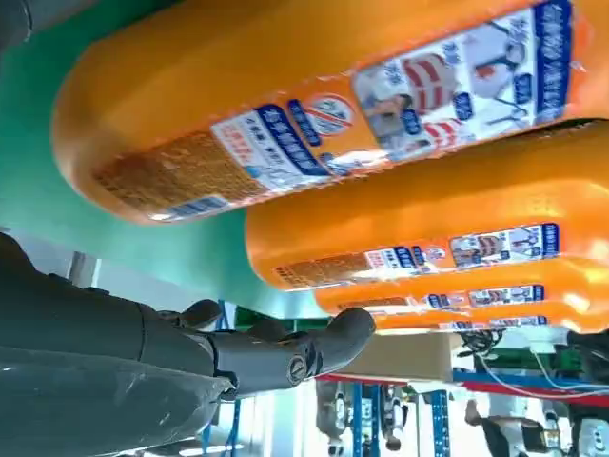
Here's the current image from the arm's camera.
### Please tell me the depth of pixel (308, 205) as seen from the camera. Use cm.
25.5 cm

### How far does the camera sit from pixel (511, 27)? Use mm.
103 mm

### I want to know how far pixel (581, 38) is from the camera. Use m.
0.105 m

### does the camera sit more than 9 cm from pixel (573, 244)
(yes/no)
yes

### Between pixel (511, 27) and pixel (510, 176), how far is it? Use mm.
126 mm

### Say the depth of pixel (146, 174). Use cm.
15.5 cm

